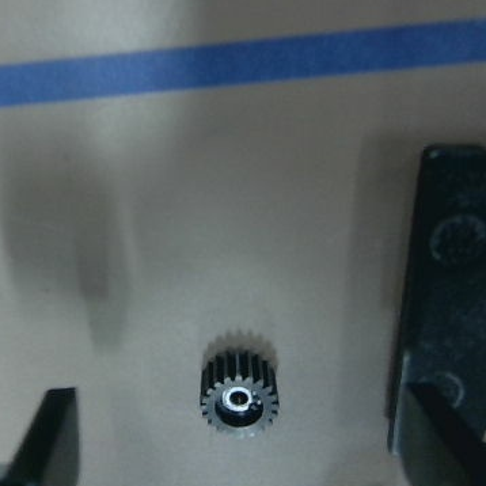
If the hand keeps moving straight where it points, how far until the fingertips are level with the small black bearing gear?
1.4 centimetres
